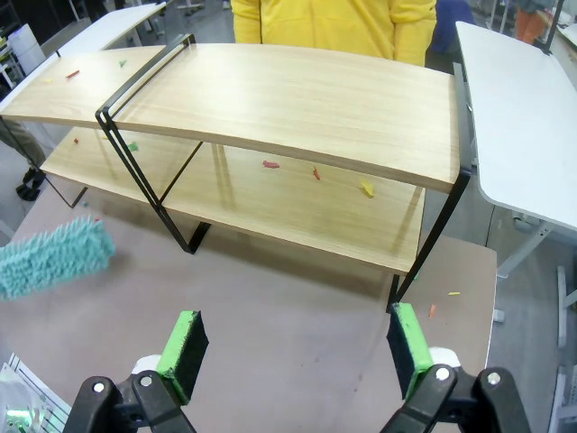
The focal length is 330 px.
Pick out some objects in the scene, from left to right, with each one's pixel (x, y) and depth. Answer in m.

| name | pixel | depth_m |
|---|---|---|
| teal fluffy duster | [81, 247] | 0.521 |
| yellow paper scrap | [368, 188] | 0.496 |
| white table | [524, 104] | 0.845 |

